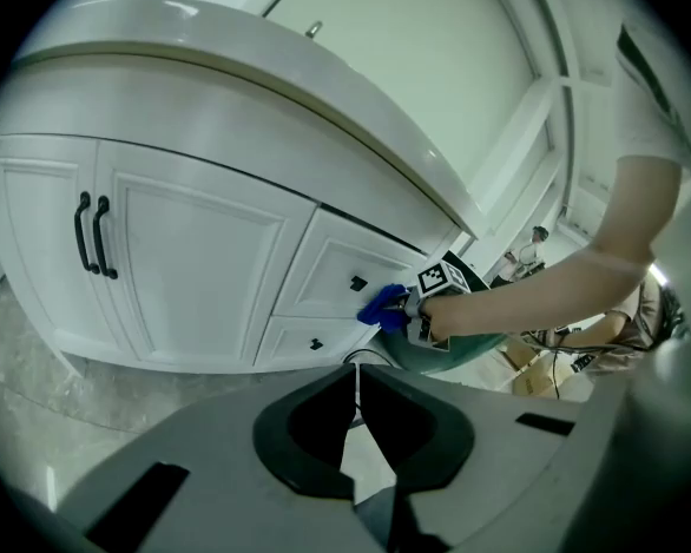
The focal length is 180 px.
Prompt: Depth check: which is nearer the camera, the spot at (x=342, y=123) or the spot at (x=360, y=316)?
Response: spot at (x=342, y=123)

Prompt: The spot at (x=205, y=359) is how far from the camera? Give it in inches.
Response: 12.3

Prompt: I'm trying to tell which is farther from the camera, the spot at (x=420, y=282) or the spot at (x=341, y=341).
Response: spot at (x=341, y=341)

